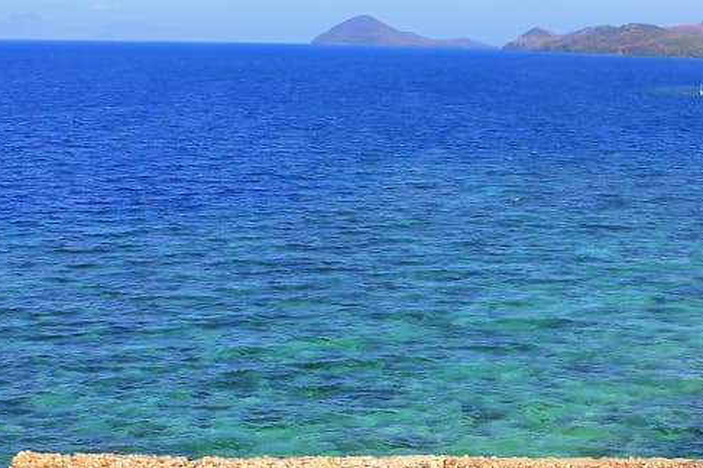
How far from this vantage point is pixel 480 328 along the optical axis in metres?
52.6

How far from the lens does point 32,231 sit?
74970mm

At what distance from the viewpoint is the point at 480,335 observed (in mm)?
51399

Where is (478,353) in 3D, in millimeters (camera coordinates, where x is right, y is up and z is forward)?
(5207, -4911, 48811)

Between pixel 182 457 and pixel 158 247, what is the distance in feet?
112

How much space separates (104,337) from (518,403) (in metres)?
19.0

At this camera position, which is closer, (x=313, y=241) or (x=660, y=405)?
(x=660, y=405)

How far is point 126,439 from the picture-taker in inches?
1570

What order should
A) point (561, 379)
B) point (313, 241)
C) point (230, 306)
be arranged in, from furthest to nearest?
point (313, 241) > point (230, 306) > point (561, 379)

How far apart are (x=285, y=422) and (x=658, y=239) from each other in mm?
39856

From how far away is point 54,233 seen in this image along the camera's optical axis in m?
74.6

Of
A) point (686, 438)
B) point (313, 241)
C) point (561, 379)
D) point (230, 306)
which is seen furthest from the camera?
point (313, 241)

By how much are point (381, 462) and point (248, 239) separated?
3946cm

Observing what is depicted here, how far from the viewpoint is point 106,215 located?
81208 millimetres

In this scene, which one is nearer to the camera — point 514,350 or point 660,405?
point 660,405

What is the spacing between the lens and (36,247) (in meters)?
70.2

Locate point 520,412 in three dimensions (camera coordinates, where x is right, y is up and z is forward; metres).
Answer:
(5.85, -6.23, 41.06)

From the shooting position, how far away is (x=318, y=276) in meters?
63.1

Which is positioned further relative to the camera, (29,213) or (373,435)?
(29,213)

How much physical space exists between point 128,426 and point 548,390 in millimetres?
14789

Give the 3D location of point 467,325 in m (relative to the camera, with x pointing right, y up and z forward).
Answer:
(5.21, -4.10, 53.09)

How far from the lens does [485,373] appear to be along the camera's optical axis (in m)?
45.9

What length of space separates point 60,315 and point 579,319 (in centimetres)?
2318
